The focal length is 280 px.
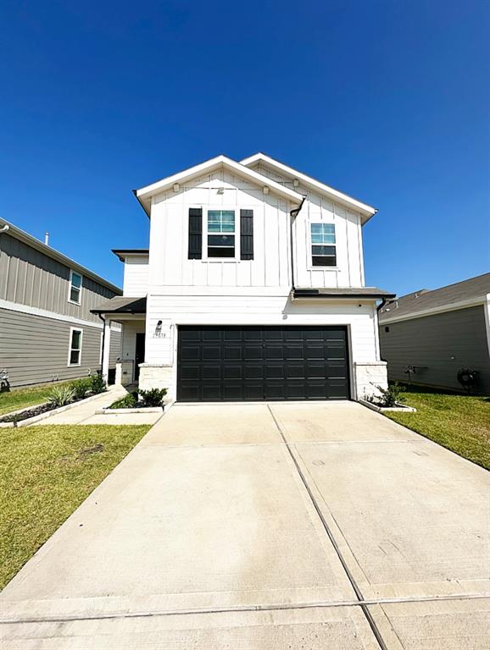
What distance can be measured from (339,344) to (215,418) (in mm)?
4761

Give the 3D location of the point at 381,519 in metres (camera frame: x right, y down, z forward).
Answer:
(1.39, 1.99, 2.90)

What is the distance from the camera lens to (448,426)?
608cm

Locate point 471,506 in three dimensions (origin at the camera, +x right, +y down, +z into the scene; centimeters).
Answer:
(250, 200, 313)

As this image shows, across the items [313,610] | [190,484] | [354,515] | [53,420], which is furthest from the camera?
[53,420]

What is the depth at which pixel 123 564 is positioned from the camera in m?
2.31

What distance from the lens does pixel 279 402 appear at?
28.8 ft

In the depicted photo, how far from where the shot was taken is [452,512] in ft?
9.90

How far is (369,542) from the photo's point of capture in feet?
8.33

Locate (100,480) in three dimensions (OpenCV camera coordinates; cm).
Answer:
(-190, 205, 373)

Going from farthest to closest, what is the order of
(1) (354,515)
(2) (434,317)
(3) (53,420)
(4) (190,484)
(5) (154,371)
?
(2) (434,317)
(5) (154,371)
(3) (53,420)
(4) (190,484)
(1) (354,515)

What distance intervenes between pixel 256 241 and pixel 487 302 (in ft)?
27.2

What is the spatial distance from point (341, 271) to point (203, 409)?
638 centimetres

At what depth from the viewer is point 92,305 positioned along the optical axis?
17203mm

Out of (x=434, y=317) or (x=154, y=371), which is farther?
(x=434, y=317)

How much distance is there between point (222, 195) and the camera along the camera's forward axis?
9.52 meters

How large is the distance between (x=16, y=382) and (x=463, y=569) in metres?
14.5

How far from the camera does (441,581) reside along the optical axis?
83.5 inches

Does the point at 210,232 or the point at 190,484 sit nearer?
the point at 190,484

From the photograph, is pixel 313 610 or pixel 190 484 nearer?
pixel 313 610

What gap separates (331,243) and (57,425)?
31.1 feet

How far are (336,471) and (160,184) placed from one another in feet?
30.6

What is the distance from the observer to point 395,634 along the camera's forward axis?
5.63 feet
